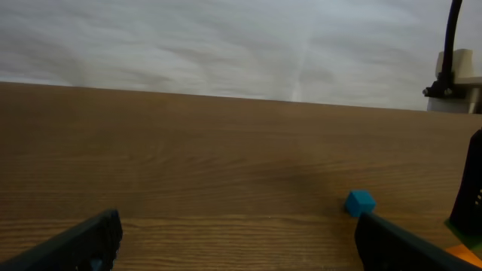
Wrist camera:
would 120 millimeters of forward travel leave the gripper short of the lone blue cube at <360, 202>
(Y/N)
Y.

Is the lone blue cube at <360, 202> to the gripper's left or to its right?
My answer: right.

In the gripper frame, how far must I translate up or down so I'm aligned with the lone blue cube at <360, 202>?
Shift 158 millimeters down.

